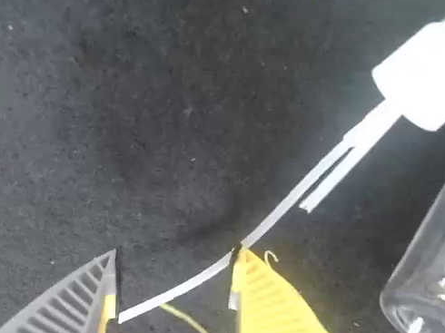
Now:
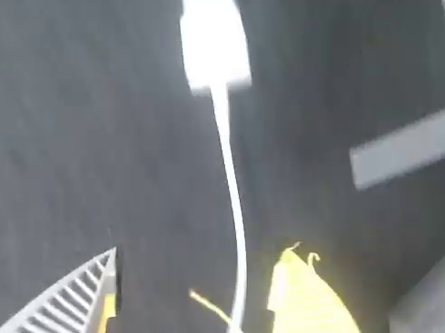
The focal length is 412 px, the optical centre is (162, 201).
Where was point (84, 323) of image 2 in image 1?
on the gripper
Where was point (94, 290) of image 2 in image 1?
on the gripper
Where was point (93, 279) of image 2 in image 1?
on the gripper
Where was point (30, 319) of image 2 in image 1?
on the gripper
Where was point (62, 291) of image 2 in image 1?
on the gripper
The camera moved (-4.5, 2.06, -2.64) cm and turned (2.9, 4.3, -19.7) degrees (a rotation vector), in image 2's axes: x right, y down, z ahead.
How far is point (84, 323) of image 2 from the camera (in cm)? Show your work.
In image 1: it moves with the camera, so can't triangulate
Estimated depth ≈ 9.5 cm
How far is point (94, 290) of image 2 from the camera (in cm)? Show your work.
In image 1: it moves with the camera, so can't triangulate
Estimated depth ≈ 10.6 cm
